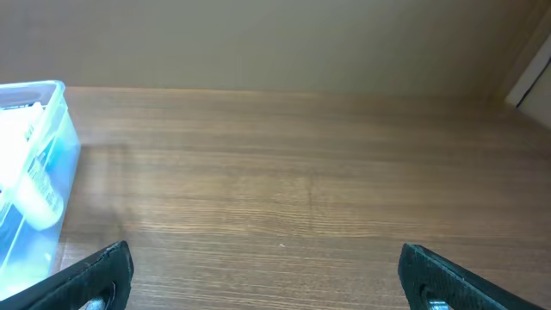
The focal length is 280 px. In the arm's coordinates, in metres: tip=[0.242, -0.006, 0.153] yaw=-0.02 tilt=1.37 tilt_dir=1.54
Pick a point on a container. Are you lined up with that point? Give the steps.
Container: pixel (39, 139)
Where the gripper would land if lowered straight down: below the picture
Offset right in the picture ~ -0.224 m
Offset up in the picture ~ 0.167 m
Picture right, in the arm's axes = (cos(yaw), sin(yaw)) = (cos(-0.02), sin(-0.02)) = (1.000, -0.020)
Picture up, in the arm's axes = (-sin(yaw), cos(yaw)) = (0.020, 1.000)
Move = offset right * picture right + offset up * picture up = -0.224 * (1.000, -0.020) + 0.167 * (0.020, 1.000) = (-0.221, 0.171) m
Goal = tip + move = (0.242, -0.006) + (-0.221, 0.171) = (0.021, 0.165) m
Length of the move = sqrt((-0.221)**2 + 0.171**2) = 0.279 m
Lined up (within 0.02 m)? 0.279 >= 0.02, so no
